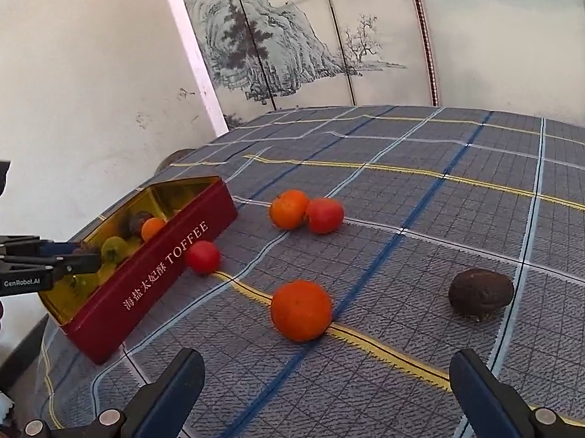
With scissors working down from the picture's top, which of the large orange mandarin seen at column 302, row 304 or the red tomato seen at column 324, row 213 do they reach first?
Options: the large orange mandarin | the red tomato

the red tomato

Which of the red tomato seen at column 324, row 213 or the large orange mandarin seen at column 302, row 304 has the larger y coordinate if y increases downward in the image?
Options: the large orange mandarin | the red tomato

the large orange mandarin

